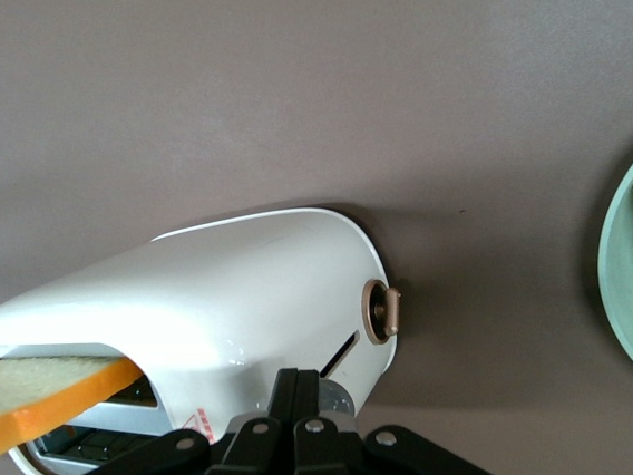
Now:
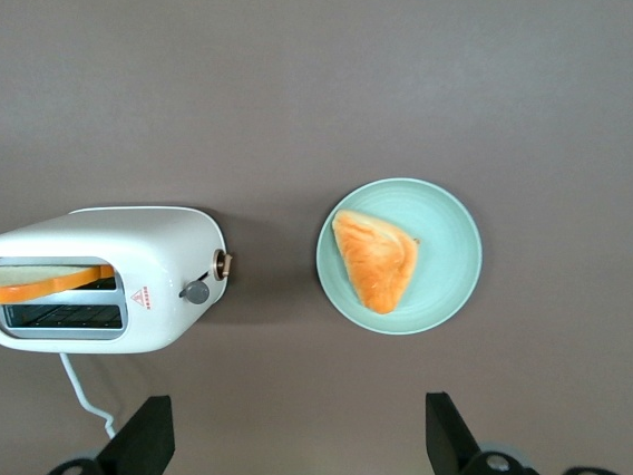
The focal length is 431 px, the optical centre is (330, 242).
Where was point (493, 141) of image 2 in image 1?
out of view
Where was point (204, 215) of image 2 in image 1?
[338, 218]
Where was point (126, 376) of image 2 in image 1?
out of view
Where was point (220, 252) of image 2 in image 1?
[375, 287]
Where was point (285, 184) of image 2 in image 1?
[494, 121]
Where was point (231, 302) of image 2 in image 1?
[410, 368]
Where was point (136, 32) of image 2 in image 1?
out of view
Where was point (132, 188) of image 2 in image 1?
[222, 192]
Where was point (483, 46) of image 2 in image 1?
out of view
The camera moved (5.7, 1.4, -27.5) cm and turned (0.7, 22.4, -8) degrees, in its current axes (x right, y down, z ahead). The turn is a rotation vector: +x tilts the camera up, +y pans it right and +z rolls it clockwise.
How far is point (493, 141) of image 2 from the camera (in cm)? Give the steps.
In image 1: out of view, so can't triangulate
Depth by eye ~ 49.9 cm
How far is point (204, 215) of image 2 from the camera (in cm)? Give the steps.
In image 1: (338, 218)
Lens distortion: small
Corrected for the turn = (338, 218) rotated by (-0.7, -22.4, 8) degrees = (166, 211)
Disparity in x = 166 - 204 = -38 px
Pixels from centre = 166 - 330 = -164 px
Depth = (focal length * move right - pixels from centre * move ahead) / disparity = (431 * 5.7 - (-164) * (-27.5)) / (-38) = (2456.7 - 4510) / (-38) = -2053.3 / (-38) = 54.0 cm
